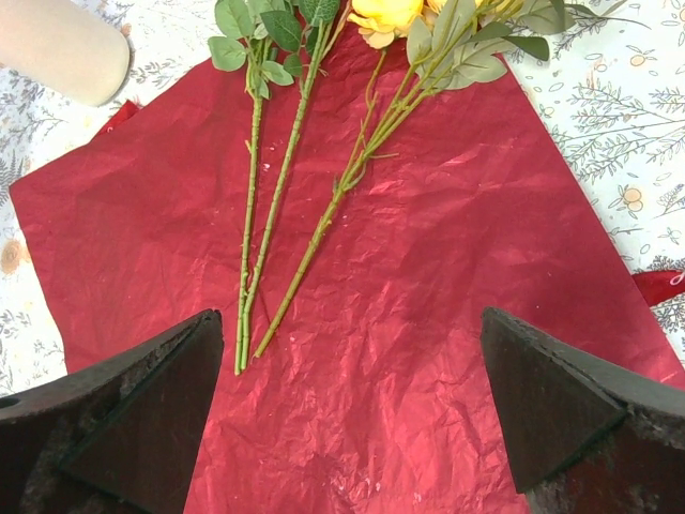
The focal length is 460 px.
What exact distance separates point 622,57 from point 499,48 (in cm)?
8.5

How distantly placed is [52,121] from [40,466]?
26.17 inches

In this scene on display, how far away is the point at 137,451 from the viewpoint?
0.092 m

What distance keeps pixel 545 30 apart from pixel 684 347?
24.2cm

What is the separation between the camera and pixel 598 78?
32.7cm

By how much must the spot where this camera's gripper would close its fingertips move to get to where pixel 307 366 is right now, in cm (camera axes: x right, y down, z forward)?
(-3.2, 7.3, 24.3)

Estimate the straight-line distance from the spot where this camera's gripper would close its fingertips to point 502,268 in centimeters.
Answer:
21.9

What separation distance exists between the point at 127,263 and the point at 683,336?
1.606 feet

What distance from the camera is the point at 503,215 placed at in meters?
0.341

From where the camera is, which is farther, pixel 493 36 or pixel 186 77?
pixel 186 77

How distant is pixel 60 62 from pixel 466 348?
493mm

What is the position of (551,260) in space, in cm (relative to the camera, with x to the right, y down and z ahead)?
(14.7, 0.3, 32.1)

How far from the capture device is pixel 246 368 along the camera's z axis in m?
0.419

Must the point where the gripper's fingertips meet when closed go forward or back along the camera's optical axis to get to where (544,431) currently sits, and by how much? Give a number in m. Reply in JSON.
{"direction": "back", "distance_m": 0.051}

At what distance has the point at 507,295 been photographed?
33.1 cm

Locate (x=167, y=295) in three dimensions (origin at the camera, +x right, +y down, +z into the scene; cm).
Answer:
(-17.5, 3.8, 46.7)

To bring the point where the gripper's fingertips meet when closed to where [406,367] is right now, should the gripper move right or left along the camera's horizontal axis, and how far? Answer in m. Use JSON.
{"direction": "right", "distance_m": 0.046}

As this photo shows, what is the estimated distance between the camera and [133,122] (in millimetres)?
524

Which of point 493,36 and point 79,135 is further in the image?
point 79,135

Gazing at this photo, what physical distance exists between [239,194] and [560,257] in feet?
0.951

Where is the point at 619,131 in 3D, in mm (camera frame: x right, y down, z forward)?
(193, -87, 316)

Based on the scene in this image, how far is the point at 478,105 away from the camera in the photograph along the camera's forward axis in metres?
0.359

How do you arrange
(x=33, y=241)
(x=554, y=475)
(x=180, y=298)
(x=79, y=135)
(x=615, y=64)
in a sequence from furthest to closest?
(x=79, y=135)
(x=33, y=241)
(x=180, y=298)
(x=615, y=64)
(x=554, y=475)

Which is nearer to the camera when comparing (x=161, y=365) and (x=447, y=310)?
(x=161, y=365)

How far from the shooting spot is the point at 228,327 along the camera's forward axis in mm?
434

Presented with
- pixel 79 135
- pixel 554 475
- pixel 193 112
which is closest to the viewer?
pixel 554 475

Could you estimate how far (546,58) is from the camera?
1.085ft
